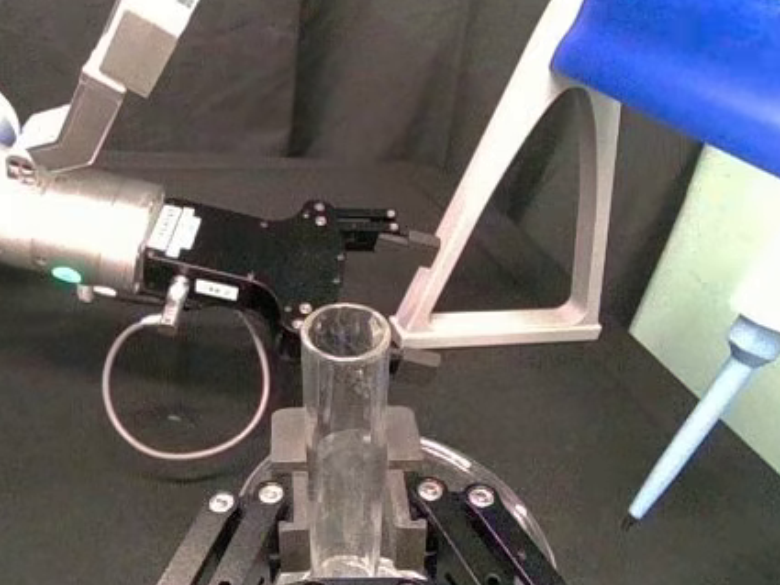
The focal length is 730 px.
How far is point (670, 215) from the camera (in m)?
0.926
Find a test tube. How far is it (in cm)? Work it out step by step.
Pixel: (345, 336)
Opposite edges: (307, 441), (384, 441)
Apparent span = 384 − 307 = 77 px
True span ≈ 1.4 cm
Distance from the camera = focal length × true span ÷ apparent span = 730 × 1.4 ÷ 77 = 13.3 cm
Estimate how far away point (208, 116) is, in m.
0.826
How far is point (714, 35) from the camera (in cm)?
33.9
